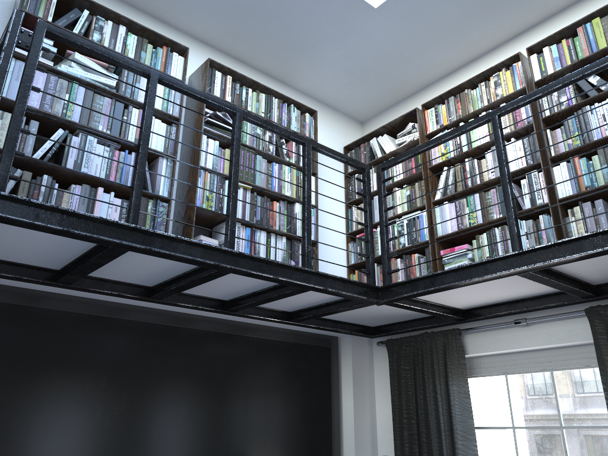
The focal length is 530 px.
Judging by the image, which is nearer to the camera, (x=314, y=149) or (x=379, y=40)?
(x=314, y=149)

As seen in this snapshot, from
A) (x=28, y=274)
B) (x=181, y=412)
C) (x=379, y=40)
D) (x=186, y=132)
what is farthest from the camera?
(x=379, y=40)

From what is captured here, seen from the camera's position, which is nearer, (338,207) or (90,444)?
(90,444)

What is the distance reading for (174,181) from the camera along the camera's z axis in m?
3.23

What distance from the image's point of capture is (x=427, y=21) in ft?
12.9

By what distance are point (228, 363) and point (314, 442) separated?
0.92 metres

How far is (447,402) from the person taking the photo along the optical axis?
3.58 metres

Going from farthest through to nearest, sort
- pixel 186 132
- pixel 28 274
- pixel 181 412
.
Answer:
pixel 186 132 > pixel 181 412 > pixel 28 274

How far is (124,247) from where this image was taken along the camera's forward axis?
88.7 inches

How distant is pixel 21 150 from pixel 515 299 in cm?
306

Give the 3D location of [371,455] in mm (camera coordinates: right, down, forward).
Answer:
(512, 1887, 4001)

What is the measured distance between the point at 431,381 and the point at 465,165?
1559 millimetres

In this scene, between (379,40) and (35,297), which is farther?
(379,40)

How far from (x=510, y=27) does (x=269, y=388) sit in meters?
3.21

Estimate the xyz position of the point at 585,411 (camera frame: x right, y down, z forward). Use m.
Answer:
(1.69, 1.23, 3.15)

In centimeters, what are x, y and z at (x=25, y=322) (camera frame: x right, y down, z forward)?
(-151, 62, 284)

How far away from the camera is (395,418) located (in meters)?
3.91

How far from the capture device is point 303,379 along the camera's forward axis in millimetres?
3941

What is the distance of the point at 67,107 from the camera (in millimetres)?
2955

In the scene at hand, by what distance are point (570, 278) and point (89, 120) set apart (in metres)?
2.85

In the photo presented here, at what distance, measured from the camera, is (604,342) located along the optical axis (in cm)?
296

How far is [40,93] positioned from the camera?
2.88 m

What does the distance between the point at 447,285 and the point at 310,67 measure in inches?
93.5
